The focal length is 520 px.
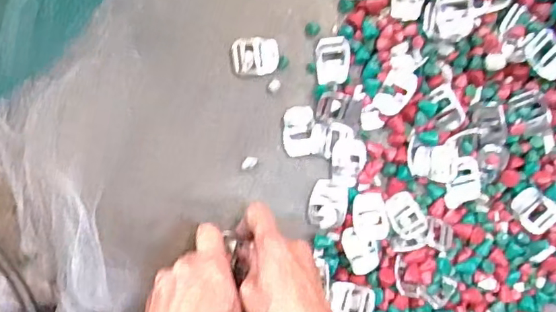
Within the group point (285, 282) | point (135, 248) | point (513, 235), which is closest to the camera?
point (285, 282)

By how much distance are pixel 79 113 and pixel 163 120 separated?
0.225 ft

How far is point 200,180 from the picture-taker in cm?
45.0

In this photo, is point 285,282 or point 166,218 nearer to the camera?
point 285,282

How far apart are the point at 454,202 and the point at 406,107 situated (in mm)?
95

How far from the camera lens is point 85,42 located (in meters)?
0.39

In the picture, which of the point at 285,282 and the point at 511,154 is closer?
the point at 285,282

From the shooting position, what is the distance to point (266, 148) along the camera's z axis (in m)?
0.45

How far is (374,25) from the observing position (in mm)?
453

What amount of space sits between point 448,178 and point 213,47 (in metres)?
0.23

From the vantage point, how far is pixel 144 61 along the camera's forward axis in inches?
16.48

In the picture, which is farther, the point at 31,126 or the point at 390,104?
the point at 390,104

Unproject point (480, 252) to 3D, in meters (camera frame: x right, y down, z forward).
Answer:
(0.184, 0.088, 0.476)

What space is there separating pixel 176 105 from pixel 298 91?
0.11 metres

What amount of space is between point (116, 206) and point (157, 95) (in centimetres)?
9.7

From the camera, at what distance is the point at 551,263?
483 millimetres

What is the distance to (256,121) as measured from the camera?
0.45m

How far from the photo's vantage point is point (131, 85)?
1.361ft

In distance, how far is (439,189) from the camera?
1.545 ft

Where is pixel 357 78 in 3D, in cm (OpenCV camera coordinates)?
(7.1, -6.9, 46.5)

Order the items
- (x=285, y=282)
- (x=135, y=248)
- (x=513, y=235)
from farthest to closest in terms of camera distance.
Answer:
(x=513, y=235) → (x=135, y=248) → (x=285, y=282)

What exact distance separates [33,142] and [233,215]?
0.17m

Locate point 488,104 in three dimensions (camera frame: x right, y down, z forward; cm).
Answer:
(18.5, -4.5, 45.9)
